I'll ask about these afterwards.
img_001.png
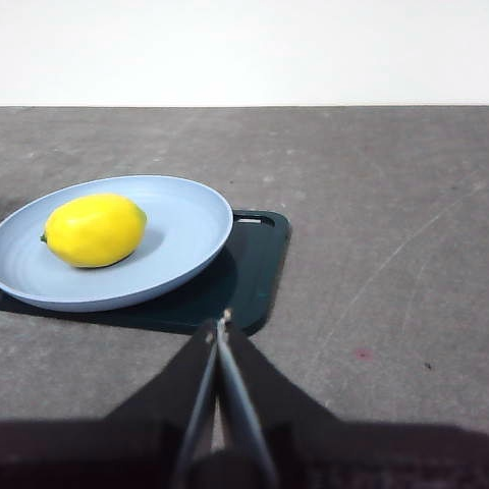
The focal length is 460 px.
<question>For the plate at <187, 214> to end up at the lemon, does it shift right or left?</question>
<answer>Left.</answer>
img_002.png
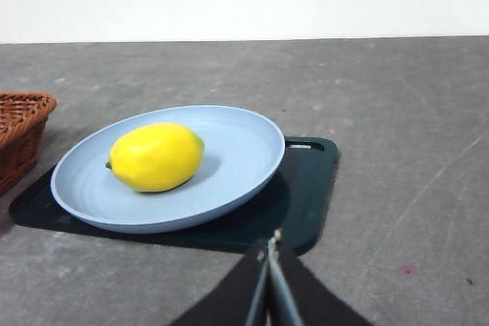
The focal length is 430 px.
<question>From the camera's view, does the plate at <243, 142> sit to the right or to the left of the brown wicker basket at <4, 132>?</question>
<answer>Right.</answer>
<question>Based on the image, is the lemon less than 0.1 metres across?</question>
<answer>Yes.</answer>
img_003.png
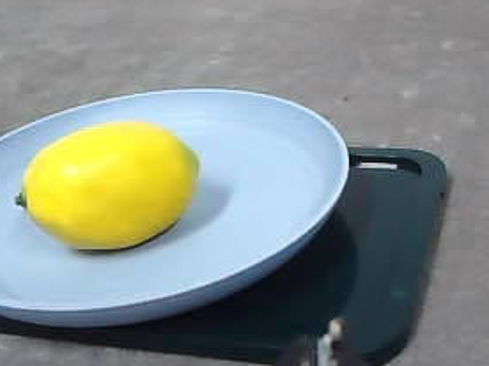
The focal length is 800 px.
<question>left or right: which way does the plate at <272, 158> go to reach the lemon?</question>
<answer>Left.</answer>
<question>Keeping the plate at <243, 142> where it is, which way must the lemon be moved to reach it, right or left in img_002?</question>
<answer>Right.</answer>
